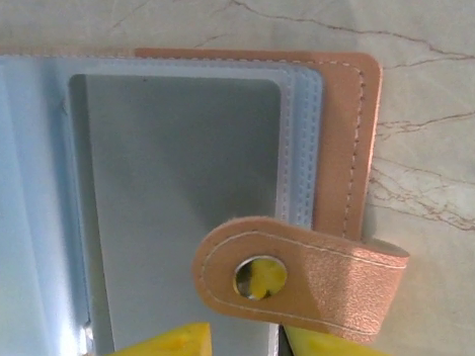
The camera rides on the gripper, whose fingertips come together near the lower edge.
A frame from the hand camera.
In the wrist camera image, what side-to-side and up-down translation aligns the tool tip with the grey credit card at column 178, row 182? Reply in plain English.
Move the gripper 0.017 meters to the left and 0.031 meters up.
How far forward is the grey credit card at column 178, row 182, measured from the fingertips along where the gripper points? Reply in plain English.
0.022 meters forward.
